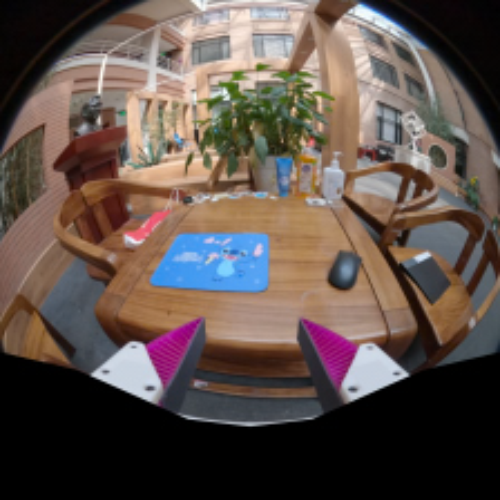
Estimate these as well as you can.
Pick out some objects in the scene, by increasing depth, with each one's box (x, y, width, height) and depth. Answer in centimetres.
black computer mouse: [328, 250, 34, 40]; 36.6 cm
blue mouse pad: [150, 232, 118, 60]; 44.9 cm
orange bottle: [297, 147, 20, 52]; 67.8 cm
clear pump bottle: [321, 152, 25, 49]; 70.3 cm
blue tube: [275, 156, 17, 40]; 71.0 cm
red and white object: [123, 210, 49, 40]; 75.9 cm
green potted plant: [196, 71, 139, 119]; 104.3 cm
wooden chair: [344, 163, 96, 71]; 106.2 cm

